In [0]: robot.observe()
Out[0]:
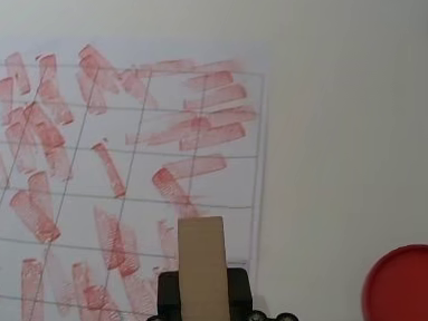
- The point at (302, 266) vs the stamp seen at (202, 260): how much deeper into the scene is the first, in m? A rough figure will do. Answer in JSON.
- {"result_m": 0.08}
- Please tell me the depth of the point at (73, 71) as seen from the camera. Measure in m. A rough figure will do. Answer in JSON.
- {"result_m": 0.31}
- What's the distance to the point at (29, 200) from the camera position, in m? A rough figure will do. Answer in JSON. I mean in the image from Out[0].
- {"result_m": 0.27}
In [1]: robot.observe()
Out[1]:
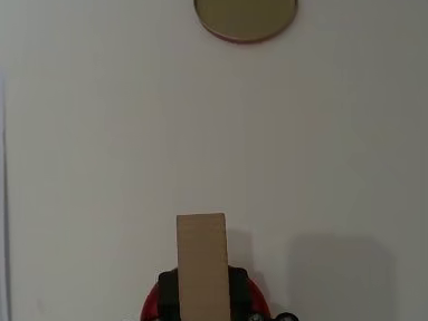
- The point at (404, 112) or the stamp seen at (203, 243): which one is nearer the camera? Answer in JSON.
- {"result": "stamp seen at (203, 243)"}
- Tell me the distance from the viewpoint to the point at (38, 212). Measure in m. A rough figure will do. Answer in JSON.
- {"result_m": 0.24}
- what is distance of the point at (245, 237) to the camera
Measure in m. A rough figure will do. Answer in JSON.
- {"result_m": 0.23}
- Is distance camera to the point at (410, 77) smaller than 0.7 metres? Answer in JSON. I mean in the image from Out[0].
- {"result": true}
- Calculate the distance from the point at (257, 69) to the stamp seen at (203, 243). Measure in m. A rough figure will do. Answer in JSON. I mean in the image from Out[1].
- {"result_m": 0.14}
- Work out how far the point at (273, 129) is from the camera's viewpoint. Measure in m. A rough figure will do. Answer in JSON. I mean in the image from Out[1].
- {"result_m": 0.25}
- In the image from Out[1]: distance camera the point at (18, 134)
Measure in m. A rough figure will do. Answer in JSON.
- {"result_m": 0.25}
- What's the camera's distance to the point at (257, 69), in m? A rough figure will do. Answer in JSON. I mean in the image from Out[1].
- {"result_m": 0.27}
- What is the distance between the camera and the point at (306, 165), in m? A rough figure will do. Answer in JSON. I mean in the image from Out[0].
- {"result_m": 0.27}
